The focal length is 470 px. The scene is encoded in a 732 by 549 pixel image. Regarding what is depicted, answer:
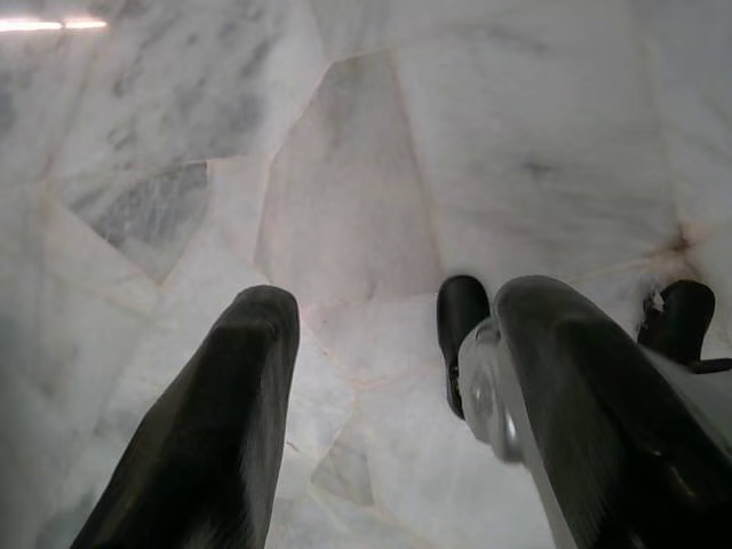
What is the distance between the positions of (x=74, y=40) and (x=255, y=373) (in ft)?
2.67

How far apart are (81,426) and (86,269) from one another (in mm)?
256

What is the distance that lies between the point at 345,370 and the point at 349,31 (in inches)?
18.57

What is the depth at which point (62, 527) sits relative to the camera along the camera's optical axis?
0.78m

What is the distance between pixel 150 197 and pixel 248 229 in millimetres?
156

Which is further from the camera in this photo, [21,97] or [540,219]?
[21,97]

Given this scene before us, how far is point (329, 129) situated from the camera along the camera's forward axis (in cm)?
64.5

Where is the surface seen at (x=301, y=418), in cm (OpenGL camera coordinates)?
(-9.8, -20.9, -67.8)

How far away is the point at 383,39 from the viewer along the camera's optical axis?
631mm

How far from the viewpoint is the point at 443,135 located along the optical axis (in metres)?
0.63

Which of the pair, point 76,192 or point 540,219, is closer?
point 540,219

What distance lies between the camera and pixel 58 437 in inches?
29.70

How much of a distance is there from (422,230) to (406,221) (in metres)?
0.03

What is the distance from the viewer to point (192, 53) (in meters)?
0.66

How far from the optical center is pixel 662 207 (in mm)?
611

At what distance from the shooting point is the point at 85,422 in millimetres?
739

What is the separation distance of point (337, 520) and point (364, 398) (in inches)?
7.53

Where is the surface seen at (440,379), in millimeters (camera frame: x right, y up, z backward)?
(102, -147, -655)

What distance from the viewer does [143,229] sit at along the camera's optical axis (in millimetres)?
683

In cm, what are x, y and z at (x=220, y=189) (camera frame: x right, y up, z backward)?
(-21.3, 12.3, -66.7)
